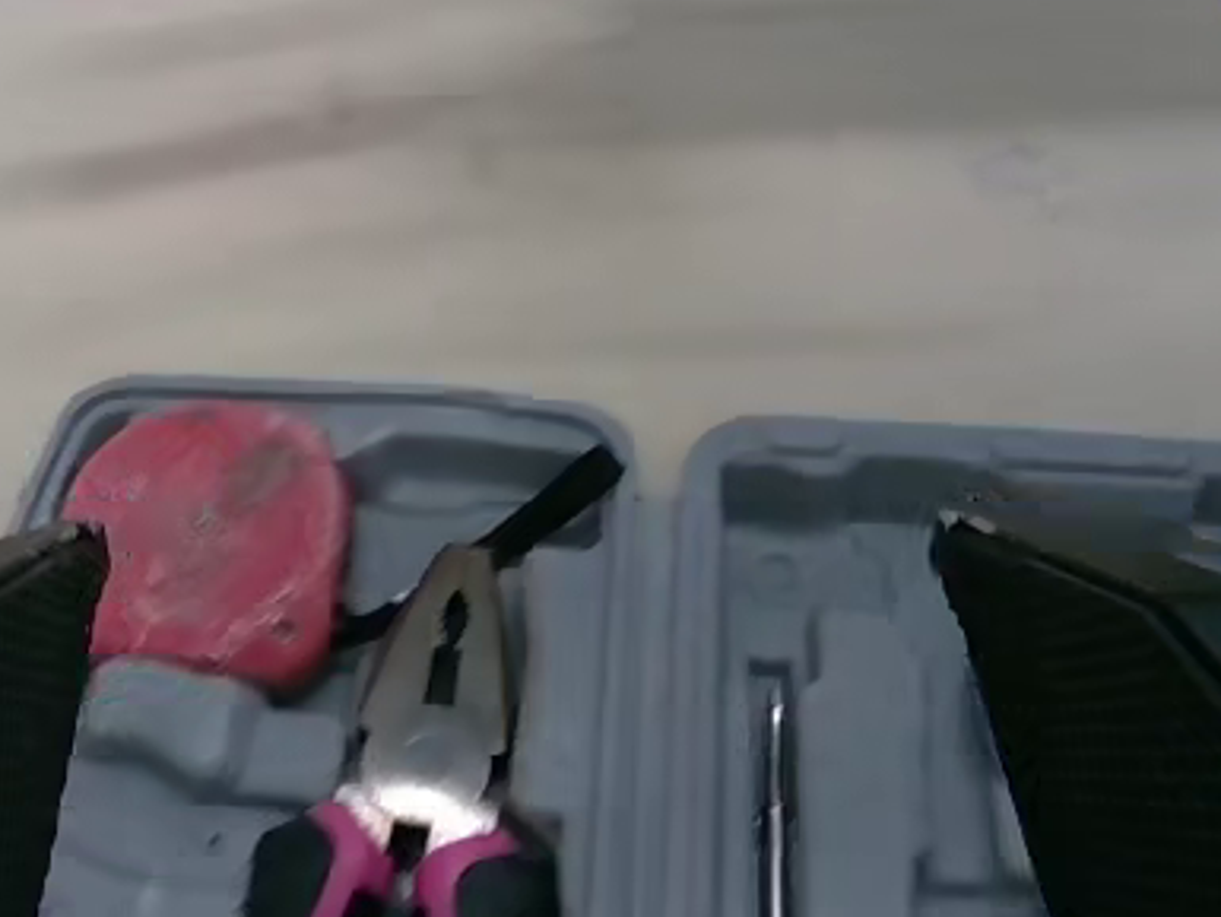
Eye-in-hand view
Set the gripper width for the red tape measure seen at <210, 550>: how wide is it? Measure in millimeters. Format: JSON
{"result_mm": 57}
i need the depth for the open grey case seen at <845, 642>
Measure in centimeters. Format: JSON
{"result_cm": 21.2}
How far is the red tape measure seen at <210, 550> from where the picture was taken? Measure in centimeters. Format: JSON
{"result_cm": 23.2}
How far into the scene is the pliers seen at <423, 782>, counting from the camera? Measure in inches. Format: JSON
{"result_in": 8.0}
